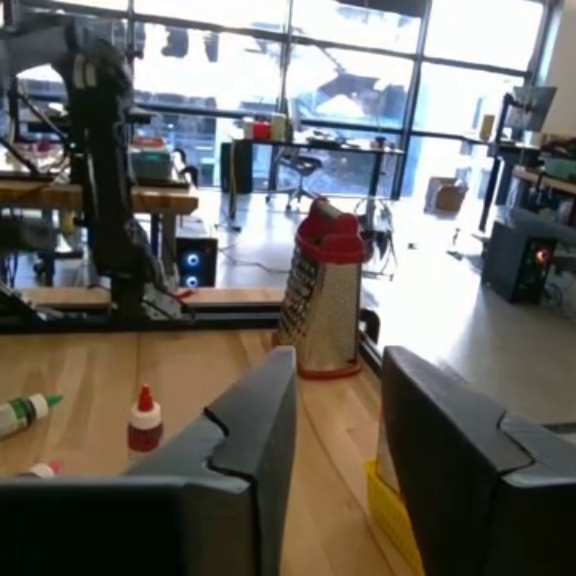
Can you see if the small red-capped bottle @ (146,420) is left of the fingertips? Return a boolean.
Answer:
True
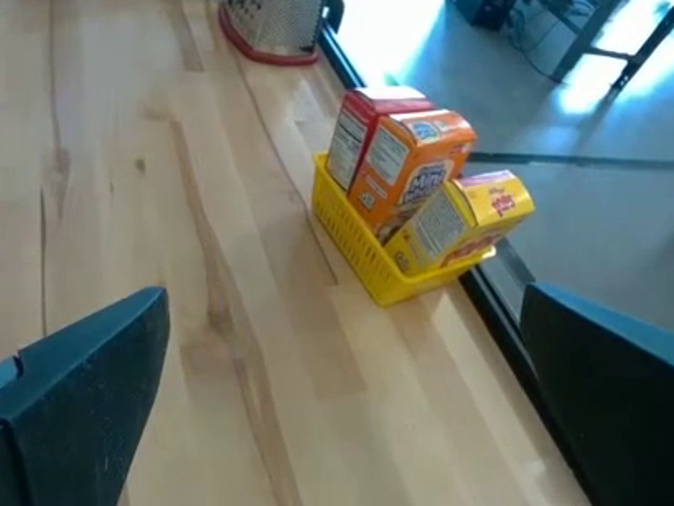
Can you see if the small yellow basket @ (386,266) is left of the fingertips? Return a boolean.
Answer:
False
